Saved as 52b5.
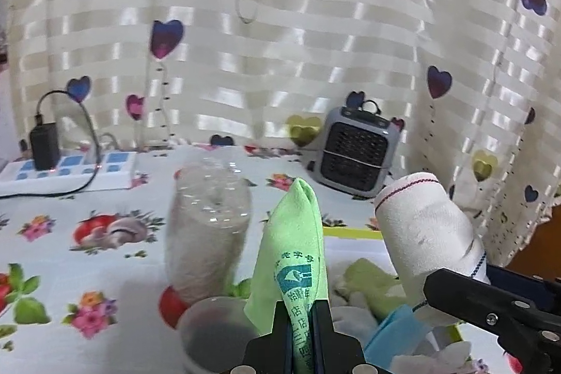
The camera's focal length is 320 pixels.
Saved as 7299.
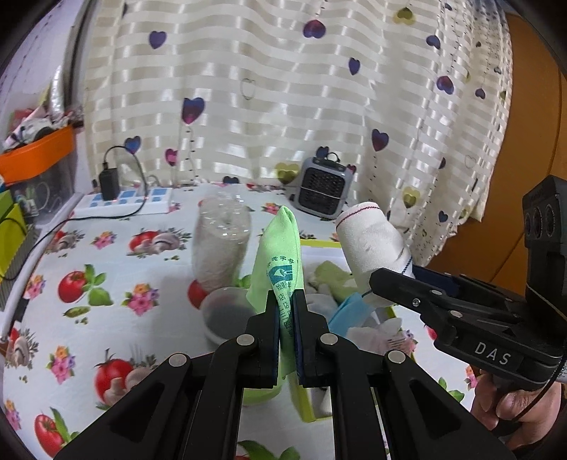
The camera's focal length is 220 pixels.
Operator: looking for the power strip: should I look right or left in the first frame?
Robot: left
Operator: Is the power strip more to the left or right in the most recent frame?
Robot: left
